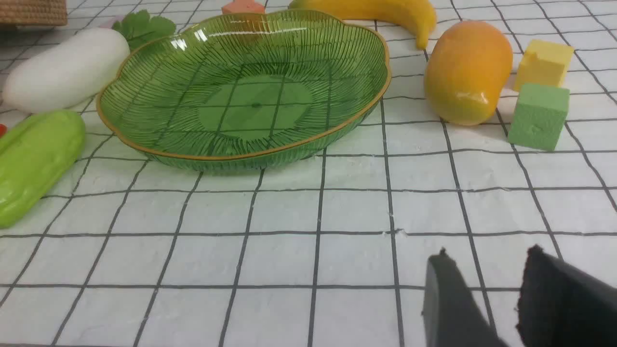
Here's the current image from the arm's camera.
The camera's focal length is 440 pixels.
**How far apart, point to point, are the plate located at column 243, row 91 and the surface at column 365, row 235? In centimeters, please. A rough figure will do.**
22 centimeters

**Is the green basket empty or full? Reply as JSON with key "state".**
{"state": "empty"}

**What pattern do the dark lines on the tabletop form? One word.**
Grid

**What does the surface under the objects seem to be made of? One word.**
Tile

